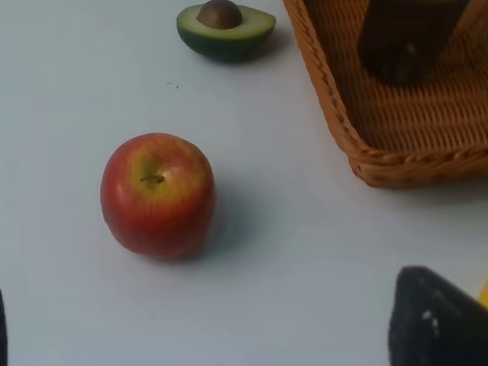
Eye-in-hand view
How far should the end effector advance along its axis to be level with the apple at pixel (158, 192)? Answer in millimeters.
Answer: ~233mm
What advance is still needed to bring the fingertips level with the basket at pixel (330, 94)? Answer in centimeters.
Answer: ~30.4cm
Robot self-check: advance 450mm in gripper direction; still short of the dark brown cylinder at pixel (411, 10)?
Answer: no
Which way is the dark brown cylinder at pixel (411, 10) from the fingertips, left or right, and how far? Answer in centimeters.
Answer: right: 16.4cm
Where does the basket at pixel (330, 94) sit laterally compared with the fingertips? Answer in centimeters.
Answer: right: 10.6cm
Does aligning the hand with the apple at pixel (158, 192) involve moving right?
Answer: no
